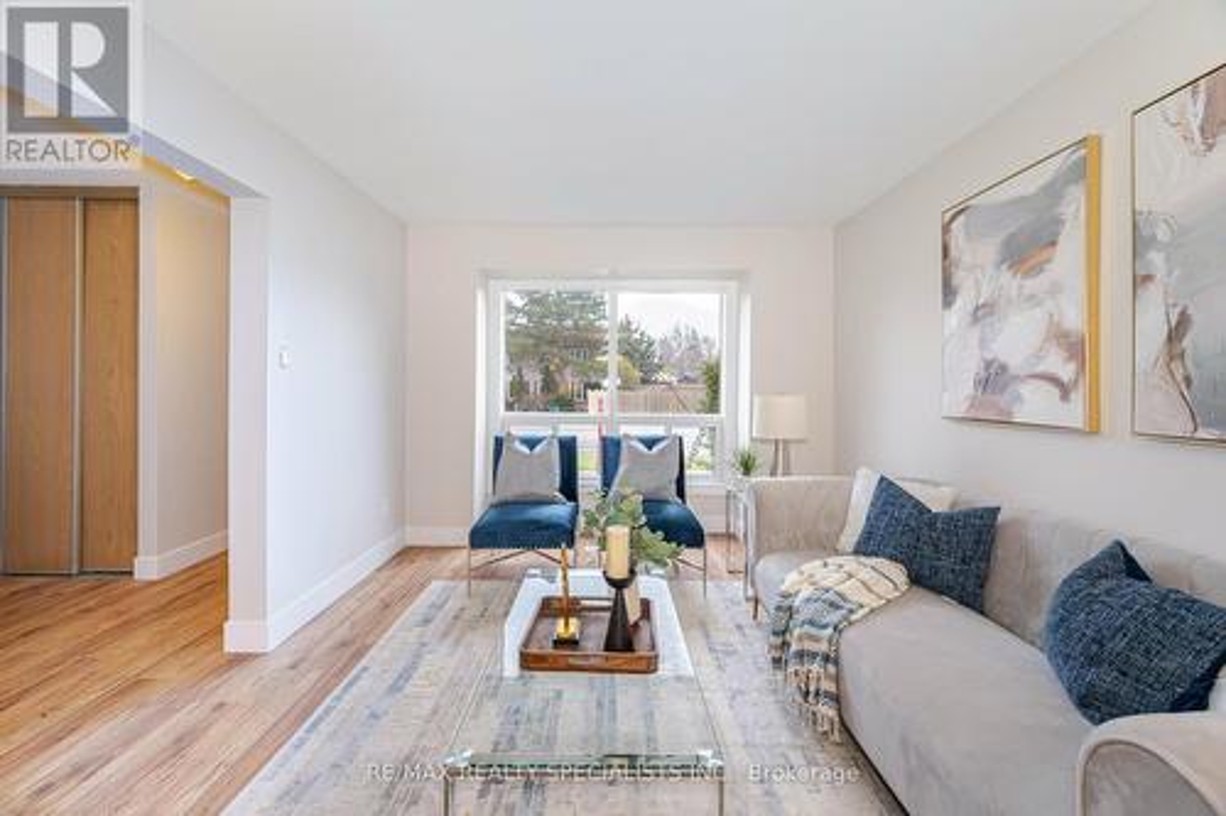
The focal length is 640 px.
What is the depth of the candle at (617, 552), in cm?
212.9
